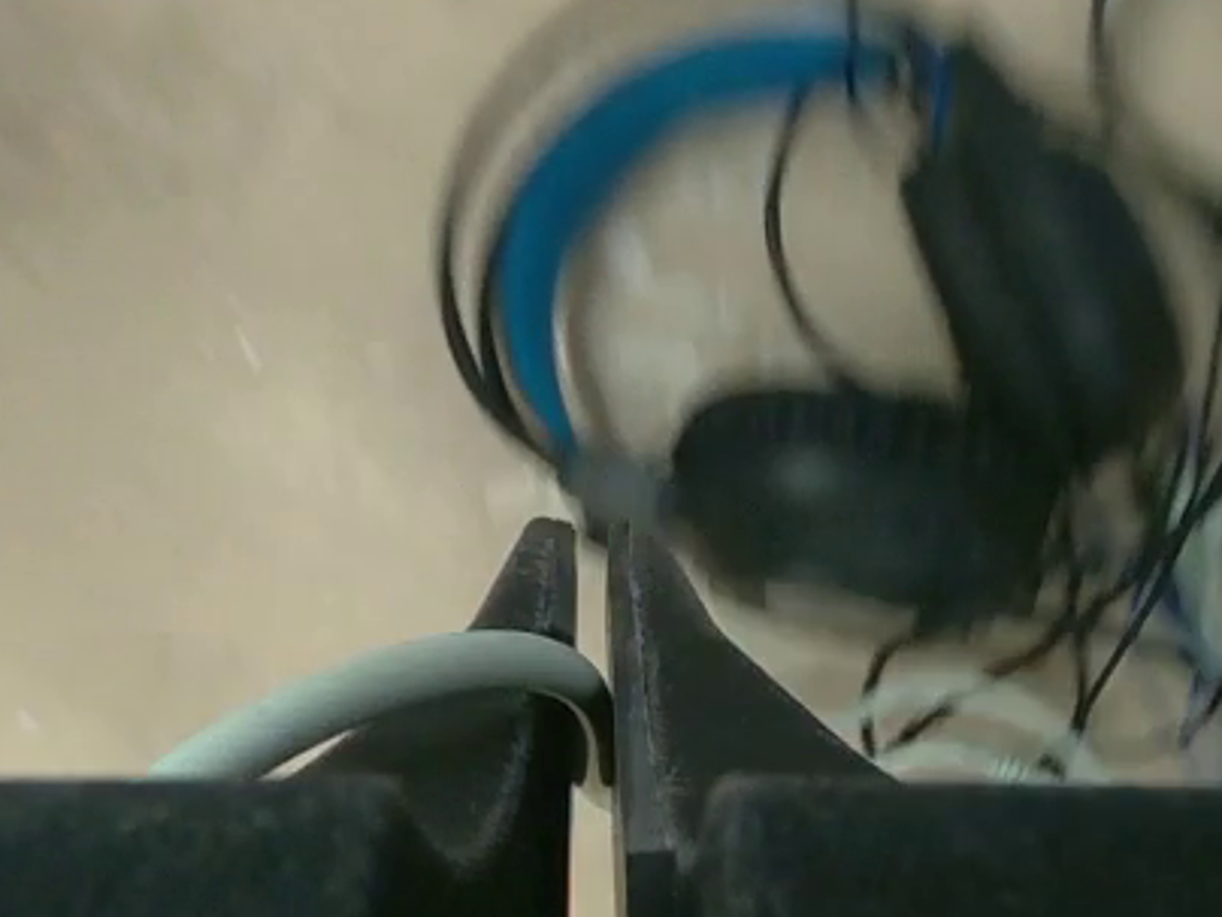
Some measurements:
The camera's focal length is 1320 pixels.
Prompt: Determine the length of the ear cup at 1032,240.
Response: 0.119 m

Prompt: Let me know the depth of the ear cup at 1032,240.
Response: 0.319 m

Prompt: Would you mind estimating how wide the ear cup at 1032,240 is?
Response: 0.051 m

